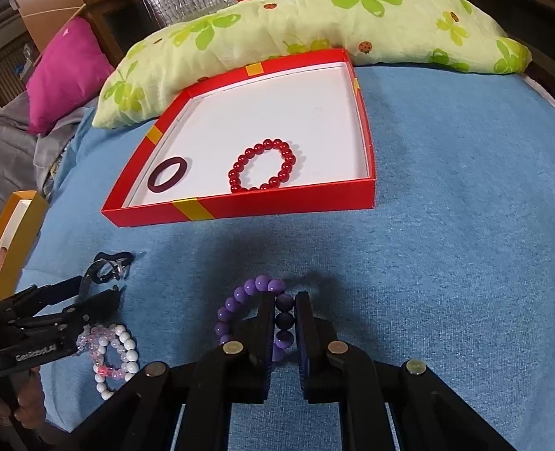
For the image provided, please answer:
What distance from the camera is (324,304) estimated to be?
14.1 cm

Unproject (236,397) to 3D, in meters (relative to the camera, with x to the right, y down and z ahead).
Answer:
(-0.013, 0.051, 0.062)

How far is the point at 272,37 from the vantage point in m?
0.27

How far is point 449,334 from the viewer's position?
10.7 cm

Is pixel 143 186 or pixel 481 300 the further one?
pixel 143 186

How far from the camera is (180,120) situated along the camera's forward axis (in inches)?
13.43

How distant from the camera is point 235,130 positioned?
26.9 centimetres

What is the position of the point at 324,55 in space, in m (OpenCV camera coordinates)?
(0.065, -0.241, 0.295)

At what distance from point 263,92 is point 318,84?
0.07m

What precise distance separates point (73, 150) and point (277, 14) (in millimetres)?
596

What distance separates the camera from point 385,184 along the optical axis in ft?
0.58

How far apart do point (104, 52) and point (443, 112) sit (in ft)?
3.29

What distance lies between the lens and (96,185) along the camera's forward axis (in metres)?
0.34

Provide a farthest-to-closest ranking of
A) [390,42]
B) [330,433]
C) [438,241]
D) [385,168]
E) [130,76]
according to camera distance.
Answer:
[130,76], [390,42], [385,168], [438,241], [330,433]

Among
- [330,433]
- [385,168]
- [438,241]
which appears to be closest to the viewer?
[330,433]

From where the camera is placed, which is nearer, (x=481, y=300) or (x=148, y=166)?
(x=481, y=300)

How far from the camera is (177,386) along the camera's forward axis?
61mm

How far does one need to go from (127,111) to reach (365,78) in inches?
15.83

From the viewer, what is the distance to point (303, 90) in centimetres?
28.0

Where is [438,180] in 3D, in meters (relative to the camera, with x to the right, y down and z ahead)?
(0.125, -0.036, 0.166)

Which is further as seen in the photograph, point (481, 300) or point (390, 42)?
point (390, 42)

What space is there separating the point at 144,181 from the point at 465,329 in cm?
33.5

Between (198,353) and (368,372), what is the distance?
0.12 metres
